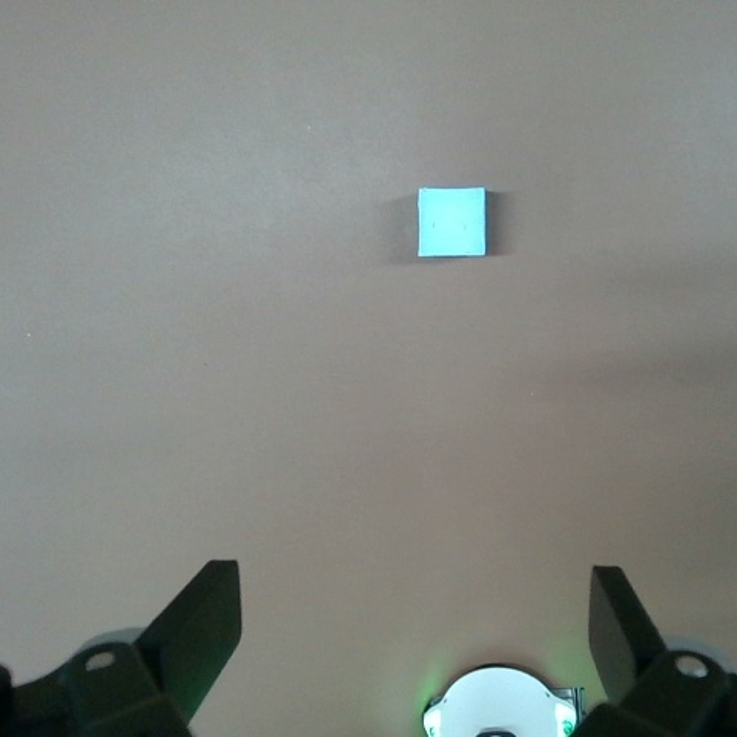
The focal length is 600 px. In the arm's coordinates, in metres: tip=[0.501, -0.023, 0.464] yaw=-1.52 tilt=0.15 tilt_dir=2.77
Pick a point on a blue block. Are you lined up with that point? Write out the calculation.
Blue block: at (450, 214)
Going straight down, the gripper lands at: (470, 336)
Offset right in the picture ≈ -0.014 m
Offset up in the picture ≈ 0.121 m
Picture right, in the arm's axes = (cos(yaw), sin(yaw)) = (cos(-1.52), sin(-1.52)) = (0.051, -0.999)
Picture up, in the arm's axes = (-sin(yaw), cos(yaw)) = (0.999, 0.051)
Move = offset right × picture right + offset up × picture up = -0.014 × (0.051, -0.999) + 0.121 × (0.999, 0.051) = (0.120, 0.020) m
Goal = tip + move = (0.501, -0.023) + (0.120, 0.020) = (0.621, -0.003) m
Length of the move = √(0.120² + 0.020²) = 0.122 m
Lined up (within 0.02 m)? 0.122 ≥ 0.02, so no
